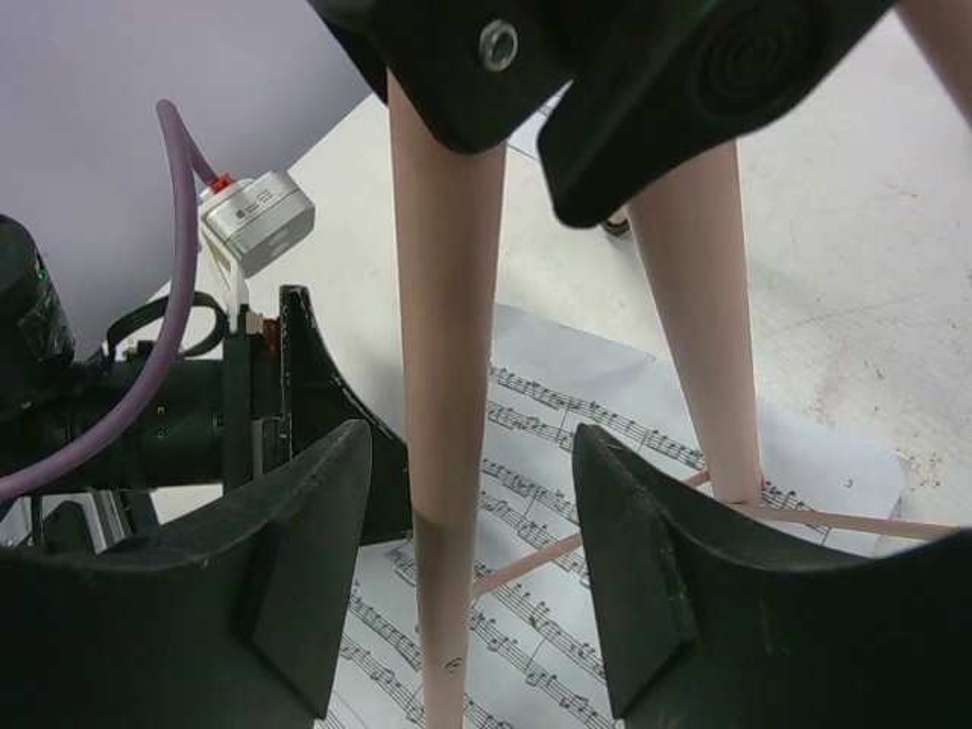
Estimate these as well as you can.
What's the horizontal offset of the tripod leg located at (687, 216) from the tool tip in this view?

For the tripod leg located at (687, 216): 3.6cm right.

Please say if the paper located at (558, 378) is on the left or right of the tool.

Right for the paper located at (558, 378).

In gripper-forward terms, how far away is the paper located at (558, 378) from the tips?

That'd be 13.0cm.

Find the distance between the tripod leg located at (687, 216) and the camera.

About 9.6cm.

